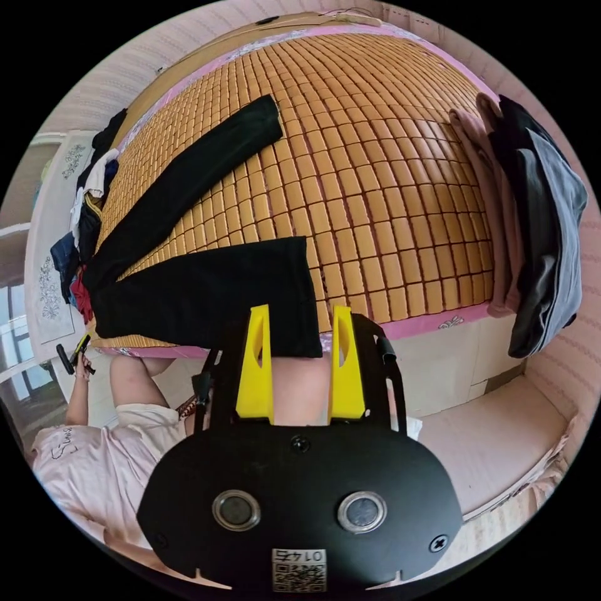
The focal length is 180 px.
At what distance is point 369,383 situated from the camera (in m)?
0.07

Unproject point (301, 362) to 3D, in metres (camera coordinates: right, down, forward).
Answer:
(0.004, 0.072, 0.217)

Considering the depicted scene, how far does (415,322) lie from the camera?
18.7 centimetres

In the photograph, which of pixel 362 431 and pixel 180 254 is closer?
pixel 362 431

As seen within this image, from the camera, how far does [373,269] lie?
0.18m

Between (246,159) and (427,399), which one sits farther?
(427,399)

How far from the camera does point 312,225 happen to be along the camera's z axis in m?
0.19

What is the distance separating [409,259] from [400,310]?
0.06 metres

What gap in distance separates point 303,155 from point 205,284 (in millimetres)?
228

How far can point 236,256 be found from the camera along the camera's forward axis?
21.6 cm

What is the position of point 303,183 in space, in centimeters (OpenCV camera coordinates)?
(0.6, -15.0, 18.6)

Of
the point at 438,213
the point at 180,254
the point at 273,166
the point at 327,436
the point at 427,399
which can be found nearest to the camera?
the point at 327,436

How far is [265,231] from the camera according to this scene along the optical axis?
0.21 meters

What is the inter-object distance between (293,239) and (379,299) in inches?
4.72

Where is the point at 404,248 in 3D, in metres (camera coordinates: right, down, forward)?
(0.119, -0.064, 0.169)

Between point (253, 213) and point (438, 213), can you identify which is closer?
point (438, 213)

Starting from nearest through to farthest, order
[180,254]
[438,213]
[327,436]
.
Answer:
[327,436] < [438,213] < [180,254]

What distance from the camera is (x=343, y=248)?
189 millimetres

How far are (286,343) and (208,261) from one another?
0.16 m

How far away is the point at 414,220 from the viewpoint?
6.29 inches

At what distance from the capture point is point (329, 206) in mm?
184

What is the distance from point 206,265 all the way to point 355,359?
0.24m

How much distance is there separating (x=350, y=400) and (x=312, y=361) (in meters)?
0.16
